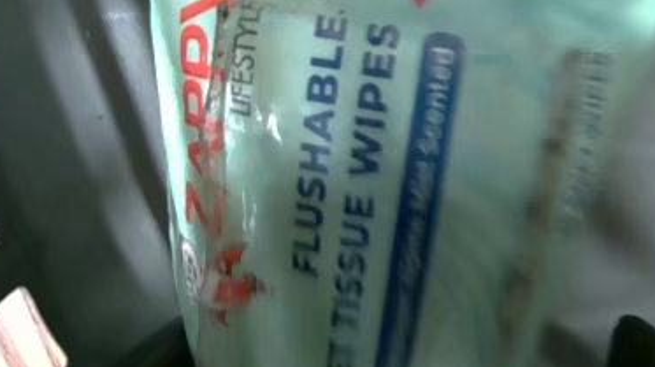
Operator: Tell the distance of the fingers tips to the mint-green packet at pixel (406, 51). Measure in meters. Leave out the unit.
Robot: 0.055
